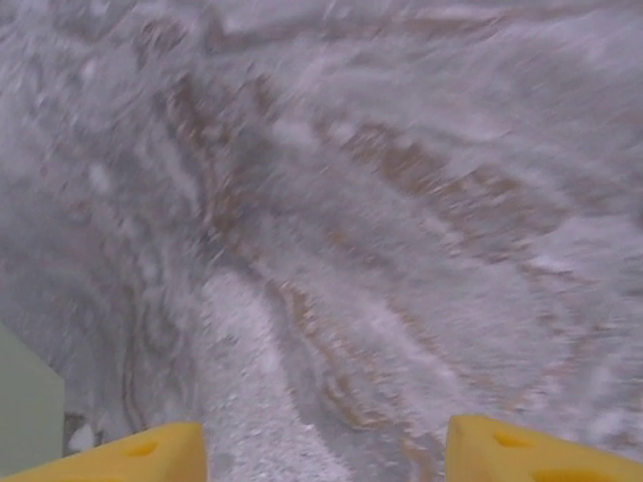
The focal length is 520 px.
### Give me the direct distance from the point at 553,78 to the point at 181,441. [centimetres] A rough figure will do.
Just about 25 centimetres.

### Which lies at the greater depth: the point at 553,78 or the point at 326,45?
That's the point at 326,45.

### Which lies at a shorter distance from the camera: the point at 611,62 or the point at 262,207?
Pretty sure it's the point at 611,62.

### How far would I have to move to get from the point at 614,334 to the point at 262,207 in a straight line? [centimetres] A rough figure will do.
About 19 centimetres apart.

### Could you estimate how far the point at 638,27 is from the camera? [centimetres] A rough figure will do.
It's 25 centimetres away.

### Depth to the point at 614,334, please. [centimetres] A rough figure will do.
Somewhere near 21 centimetres.

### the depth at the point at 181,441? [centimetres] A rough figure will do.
Around 8 centimetres.

